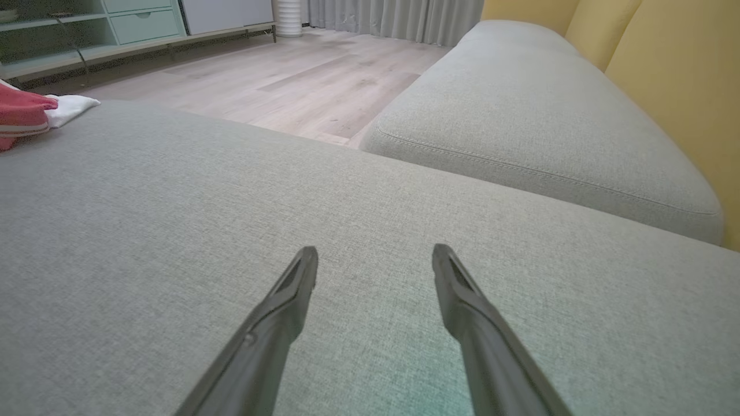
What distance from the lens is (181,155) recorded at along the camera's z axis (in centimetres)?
27.0

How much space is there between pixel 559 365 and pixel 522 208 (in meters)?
0.148

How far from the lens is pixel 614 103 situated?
582 millimetres

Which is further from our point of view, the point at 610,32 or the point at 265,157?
the point at 610,32

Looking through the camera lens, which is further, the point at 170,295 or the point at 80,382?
the point at 170,295

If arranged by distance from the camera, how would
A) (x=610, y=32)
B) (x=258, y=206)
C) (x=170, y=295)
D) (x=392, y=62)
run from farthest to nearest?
(x=392, y=62)
(x=610, y=32)
(x=258, y=206)
(x=170, y=295)

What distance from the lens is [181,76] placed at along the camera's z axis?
5.573ft

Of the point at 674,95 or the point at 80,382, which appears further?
the point at 674,95

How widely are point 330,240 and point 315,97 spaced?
1.553 metres

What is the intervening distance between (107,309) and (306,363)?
0.111 meters

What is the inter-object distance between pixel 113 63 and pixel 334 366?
2648 mm

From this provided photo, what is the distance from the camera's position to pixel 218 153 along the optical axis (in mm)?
278

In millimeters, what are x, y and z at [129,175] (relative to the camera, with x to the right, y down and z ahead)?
(-206, -48, 237)

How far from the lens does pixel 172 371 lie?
12.4 cm

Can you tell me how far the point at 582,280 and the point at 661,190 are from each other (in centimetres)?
32.8

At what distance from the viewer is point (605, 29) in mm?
1133

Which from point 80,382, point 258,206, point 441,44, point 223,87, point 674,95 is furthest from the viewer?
point 441,44

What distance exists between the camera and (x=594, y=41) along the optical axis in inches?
48.49

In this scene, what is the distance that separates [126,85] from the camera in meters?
1.535

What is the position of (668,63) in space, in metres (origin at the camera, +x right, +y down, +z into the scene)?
(0.743, -0.420, 0.663)

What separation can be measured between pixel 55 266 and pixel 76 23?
209.6cm

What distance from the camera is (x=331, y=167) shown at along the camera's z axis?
0.275 m

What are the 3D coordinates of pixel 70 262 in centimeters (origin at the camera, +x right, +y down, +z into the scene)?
(-18.3, 1.9, 16.5)
